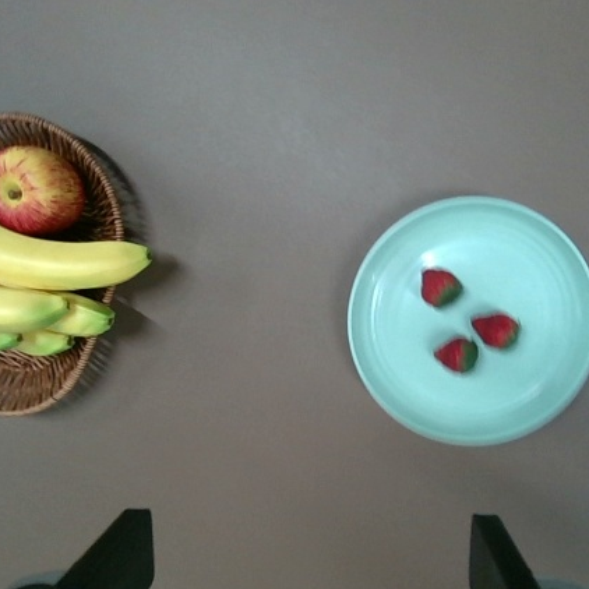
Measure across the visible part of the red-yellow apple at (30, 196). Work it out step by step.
Real span ≈ 7.0 cm
Edge pixels: (19, 231), (46, 149)
Apparent span = √((46 − 19)² + (231 − 149)²) = 86 px
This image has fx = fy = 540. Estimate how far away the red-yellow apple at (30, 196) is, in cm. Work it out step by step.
Depth = focal length × real span ÷ apparent span = 540 × 7.0 ÷ 86 = 44.0 cm
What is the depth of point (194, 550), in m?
0.539
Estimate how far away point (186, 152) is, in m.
0.474
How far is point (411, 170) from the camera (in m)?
0.446
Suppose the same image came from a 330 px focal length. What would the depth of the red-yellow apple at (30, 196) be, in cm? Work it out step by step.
Depth = focal length × real span ÷ apparent span = 330 × 7.0 ÷ 86 = 26.9 cm
